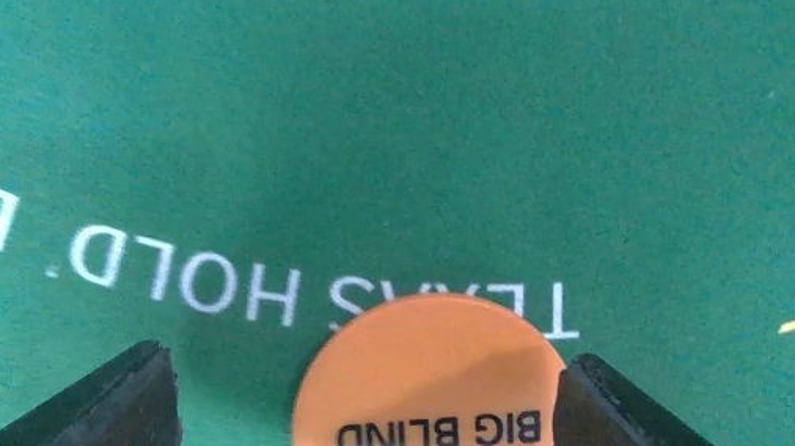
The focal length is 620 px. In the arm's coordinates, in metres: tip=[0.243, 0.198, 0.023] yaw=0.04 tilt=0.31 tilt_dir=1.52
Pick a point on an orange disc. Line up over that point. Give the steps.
Orange disc: pixel (423, 442)
Where the gripper would land: (372, 365)
Error right in the image: about 0.008 m
Error up in the image: about -0.013 m
Image right, in the arm's axes = (cos(yaw), sin(yaw)) = (cos(0.04), sin(0.04)) = (0.999, 0.040)
Image up, in the arm's axes = (-sin(yaw), cos(yaw)) = (-0.040, 0.999)
Move = error right * image right + error up * image up = 0.008 * (0.999, 0.040) + (-0.013) * (-0.040, 0.999) = (0.009, -0.013) m
Goal = tip + move = (0.243, 0.198) + (0.009, -0.013) = (0.252, 0.185) m
Length of the move = sqrt(0.009^2 + (-0.013)^2) = 0.016 m
Lined up before the move (within 0.02 m)? 0.016 < 0.02, so yes
